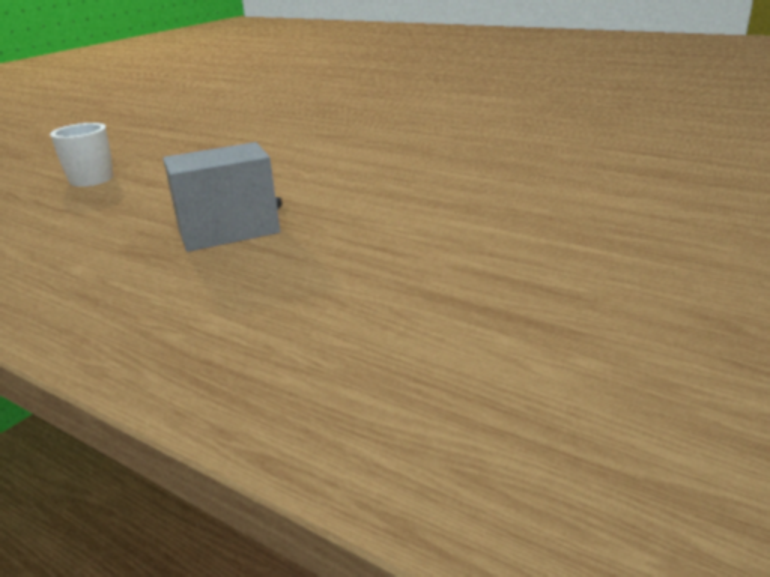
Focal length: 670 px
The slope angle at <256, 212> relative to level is 90 deg.
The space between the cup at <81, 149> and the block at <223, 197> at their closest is 0.16 meters.
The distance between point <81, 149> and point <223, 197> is 0.21 meters.
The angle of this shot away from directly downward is 61 deg.
